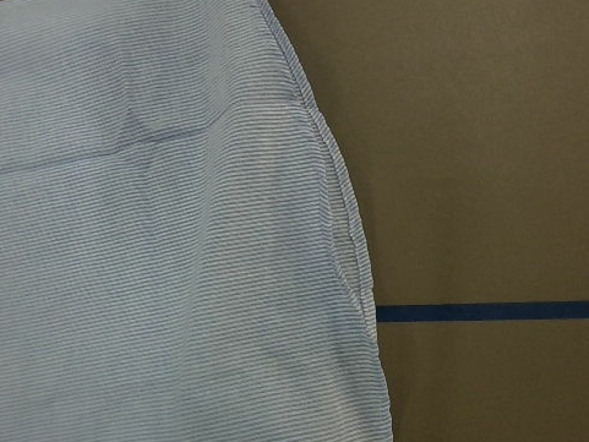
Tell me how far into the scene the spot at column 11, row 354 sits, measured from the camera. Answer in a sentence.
The camera sees the spot at column 11, row 354 at a depth of 364 mm.

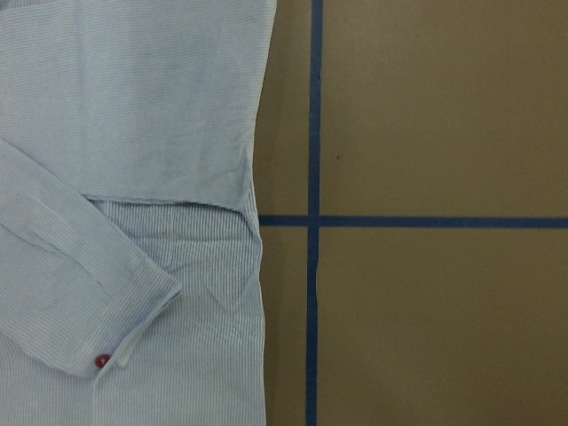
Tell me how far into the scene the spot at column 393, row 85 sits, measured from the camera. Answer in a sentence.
The camera sees the spot at column 393, row 85 at a depth of 363 mm.

